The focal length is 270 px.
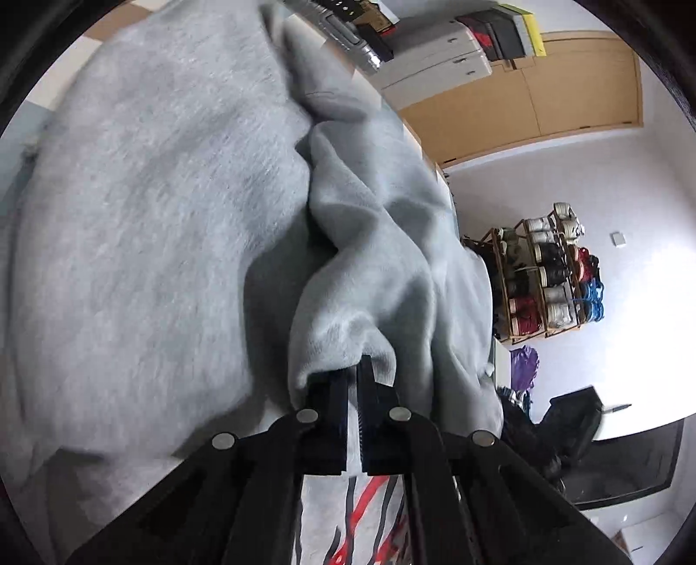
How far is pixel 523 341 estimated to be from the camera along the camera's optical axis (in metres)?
1.119

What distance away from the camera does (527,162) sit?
1418 millimetres

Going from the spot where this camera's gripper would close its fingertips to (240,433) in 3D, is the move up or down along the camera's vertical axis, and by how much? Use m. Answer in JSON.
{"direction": "down", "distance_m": 0.027}

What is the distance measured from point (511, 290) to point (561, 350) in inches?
17.64

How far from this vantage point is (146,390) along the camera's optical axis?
77mm

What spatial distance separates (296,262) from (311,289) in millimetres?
33

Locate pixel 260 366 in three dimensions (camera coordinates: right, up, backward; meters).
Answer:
(-0.040, -0.033, -0.118)

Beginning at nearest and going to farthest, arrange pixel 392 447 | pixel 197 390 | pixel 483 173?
1. pixel 392 447
2. pixel 197 390
3. pixel 483 173

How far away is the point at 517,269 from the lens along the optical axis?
3.773 ft

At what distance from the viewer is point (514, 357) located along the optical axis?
3.461 ft

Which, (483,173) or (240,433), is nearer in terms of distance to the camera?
(240,433)

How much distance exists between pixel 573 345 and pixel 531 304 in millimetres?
376

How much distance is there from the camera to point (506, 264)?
118.6 cm

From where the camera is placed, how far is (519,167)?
145.7cm

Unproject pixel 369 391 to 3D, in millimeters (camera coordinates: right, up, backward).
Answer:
(8, -35, -92)

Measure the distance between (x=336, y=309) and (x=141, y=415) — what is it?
9.5cm

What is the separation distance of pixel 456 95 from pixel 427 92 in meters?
0.577

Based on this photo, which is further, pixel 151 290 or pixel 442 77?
pixel 442 77

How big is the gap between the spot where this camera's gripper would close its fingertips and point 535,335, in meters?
1.333

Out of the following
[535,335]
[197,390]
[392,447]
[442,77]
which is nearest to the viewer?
[392,447]

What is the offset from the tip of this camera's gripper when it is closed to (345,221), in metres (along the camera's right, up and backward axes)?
(-0.001, 0.073, -0.004)

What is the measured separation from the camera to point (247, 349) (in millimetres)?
114

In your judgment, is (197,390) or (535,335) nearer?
(197,390)

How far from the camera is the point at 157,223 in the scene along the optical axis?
0.088 metres

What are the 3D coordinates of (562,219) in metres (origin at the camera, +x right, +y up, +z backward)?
(1.110, 0.393, -1.002)

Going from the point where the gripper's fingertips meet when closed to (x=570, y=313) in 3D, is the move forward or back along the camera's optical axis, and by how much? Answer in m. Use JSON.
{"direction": "forward", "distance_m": 0.778}
